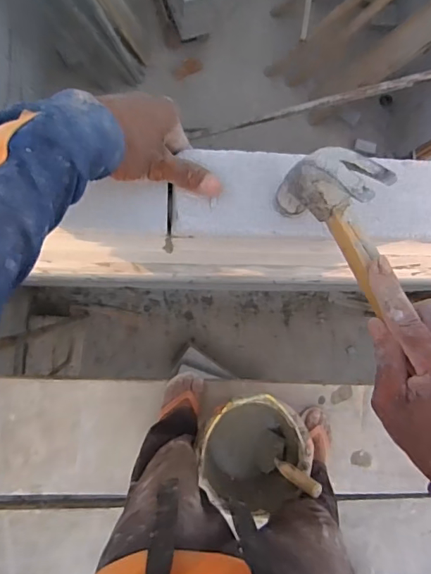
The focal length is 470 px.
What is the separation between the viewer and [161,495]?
715 millimetres

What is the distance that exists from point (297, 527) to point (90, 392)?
70.9 centimetres

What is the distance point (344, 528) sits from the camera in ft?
4.559

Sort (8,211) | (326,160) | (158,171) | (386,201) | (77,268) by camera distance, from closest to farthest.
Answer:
1. (8,211)
2. (326,160)
3. (158,171)
4. (386,201)
5. (77,268)

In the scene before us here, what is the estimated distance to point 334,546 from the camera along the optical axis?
81.9 centimetres

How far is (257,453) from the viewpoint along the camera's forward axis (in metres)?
1.339

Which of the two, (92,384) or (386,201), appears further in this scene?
(92,384)

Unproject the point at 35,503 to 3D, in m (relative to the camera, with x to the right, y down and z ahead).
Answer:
(-0.493, 0.592, 1.331)

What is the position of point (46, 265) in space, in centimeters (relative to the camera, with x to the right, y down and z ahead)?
(-44.1, -5.9, 123.7)

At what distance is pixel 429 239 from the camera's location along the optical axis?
432 millimetres

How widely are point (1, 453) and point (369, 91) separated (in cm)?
229.6

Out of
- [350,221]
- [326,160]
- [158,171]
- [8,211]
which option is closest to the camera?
[8,211]

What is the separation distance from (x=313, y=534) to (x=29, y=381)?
864 millimetres

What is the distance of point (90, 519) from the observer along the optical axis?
134.1cm

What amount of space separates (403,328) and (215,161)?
208 millimetres

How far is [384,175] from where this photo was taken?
0.287 meters

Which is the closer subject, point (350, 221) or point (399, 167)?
point (350, 221)

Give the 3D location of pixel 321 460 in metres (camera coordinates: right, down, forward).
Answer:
(0.288, 0.468, 1.285)

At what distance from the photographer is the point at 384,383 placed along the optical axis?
0.337 meters

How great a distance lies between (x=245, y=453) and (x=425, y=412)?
3.632 ft

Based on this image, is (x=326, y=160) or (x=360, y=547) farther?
(x=360, y=547)

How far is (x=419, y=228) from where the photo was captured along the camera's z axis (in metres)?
0.429

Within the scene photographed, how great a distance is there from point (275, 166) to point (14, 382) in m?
1.146
